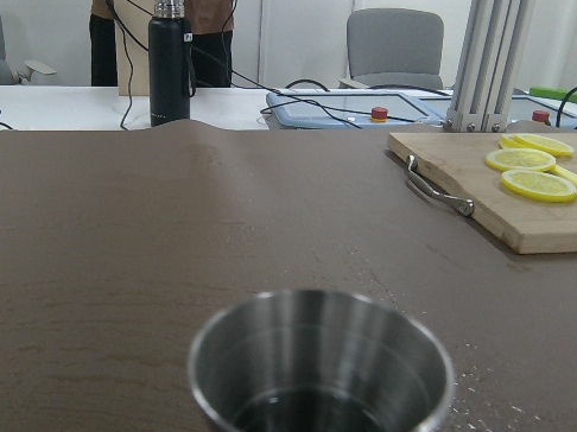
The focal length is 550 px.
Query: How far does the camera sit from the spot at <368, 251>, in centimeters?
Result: Approximately 39.1 centimeters.
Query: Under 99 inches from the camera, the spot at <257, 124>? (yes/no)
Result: yes
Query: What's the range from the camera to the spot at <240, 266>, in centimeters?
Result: 35.8 centimeters from the camera.
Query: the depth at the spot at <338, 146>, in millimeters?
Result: Somewhere near 603 millimeters.
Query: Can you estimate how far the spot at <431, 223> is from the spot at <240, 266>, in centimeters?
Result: They're about 16.7 centimeters apart.
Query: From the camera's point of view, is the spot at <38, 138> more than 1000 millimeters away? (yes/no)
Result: no
